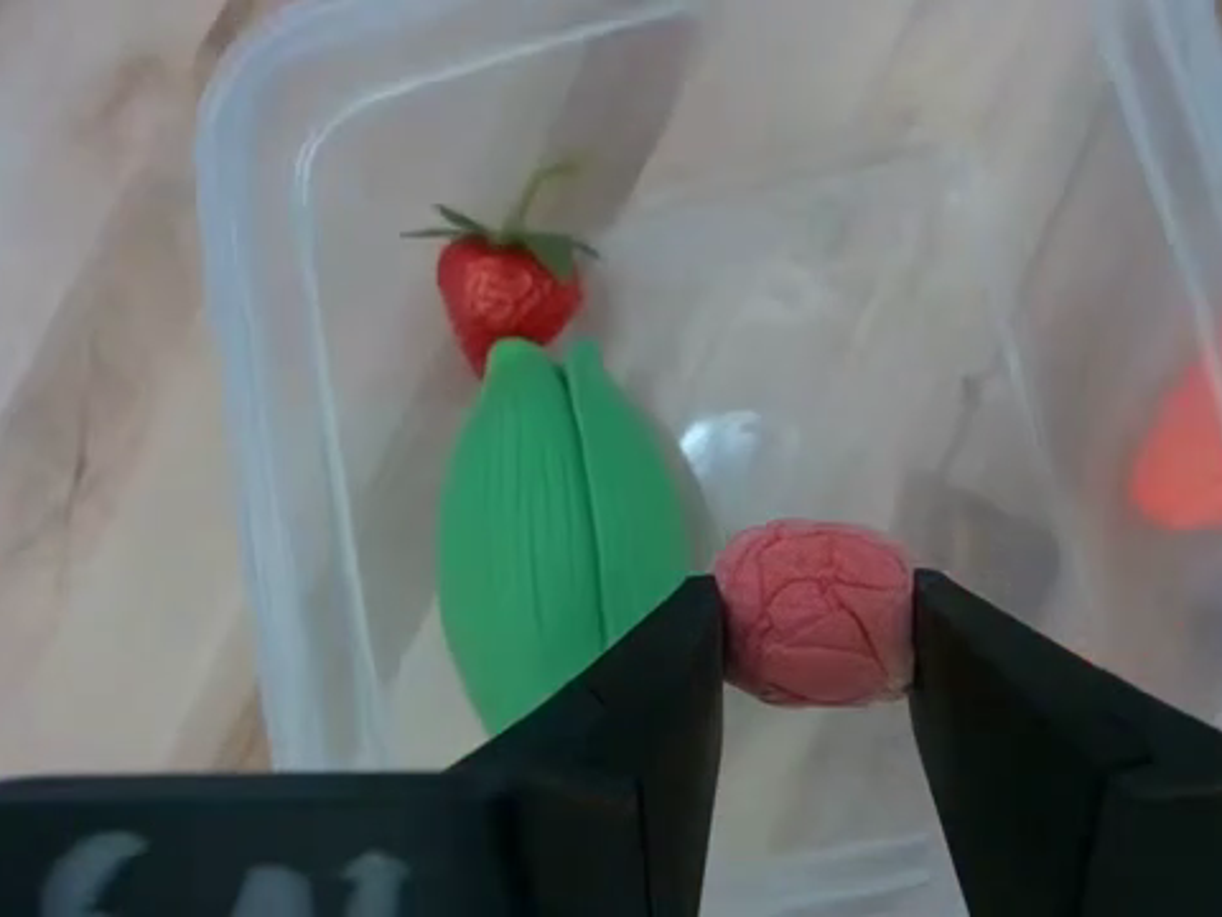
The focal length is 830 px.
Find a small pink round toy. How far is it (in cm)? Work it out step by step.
Position in the image: (813, 576)
Edges: (810, 522), (816, 703)
Apparent size = √((816 − 810)² + (703 − 522)²) = 181 px
Real size ≈ 2.1 cm
Distance = focal length × real size / apparent size = 830 × 2.1 / 181 = 9.6 cm
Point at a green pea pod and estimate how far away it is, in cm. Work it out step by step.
Position in the image: (563, 551)
Edges: (440, 560), (666, 473)
Apparent size = √((666 − 440)² + (560 − 473)²) = 242 px
Real size ≈ 4.7 cm
Distance = focal length × real size / apparent size = 830 × 4.7 / 242 = 16.1 cm
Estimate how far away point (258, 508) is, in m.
0.134
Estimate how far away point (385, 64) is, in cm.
15.1
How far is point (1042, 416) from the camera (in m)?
0.191
